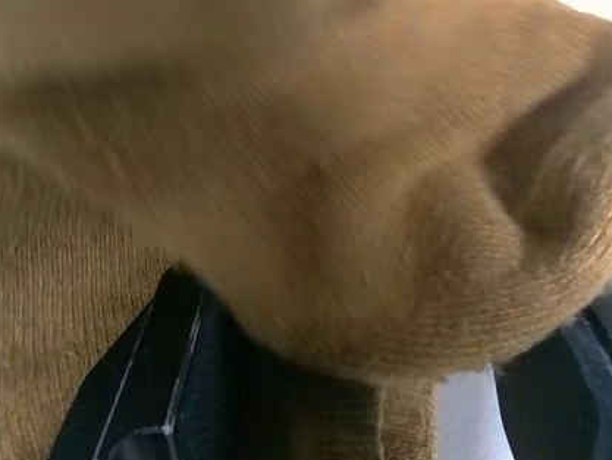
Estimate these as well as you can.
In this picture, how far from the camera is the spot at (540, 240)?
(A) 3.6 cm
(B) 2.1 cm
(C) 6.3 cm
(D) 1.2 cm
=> C
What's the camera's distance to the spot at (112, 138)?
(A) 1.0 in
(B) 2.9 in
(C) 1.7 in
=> B
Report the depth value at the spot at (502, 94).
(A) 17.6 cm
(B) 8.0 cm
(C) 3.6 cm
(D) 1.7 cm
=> B
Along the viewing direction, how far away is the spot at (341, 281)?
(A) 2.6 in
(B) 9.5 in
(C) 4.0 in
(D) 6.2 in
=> A
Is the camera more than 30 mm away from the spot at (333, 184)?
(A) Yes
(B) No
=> A
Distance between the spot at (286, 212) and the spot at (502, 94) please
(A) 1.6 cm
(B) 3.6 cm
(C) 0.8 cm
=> B
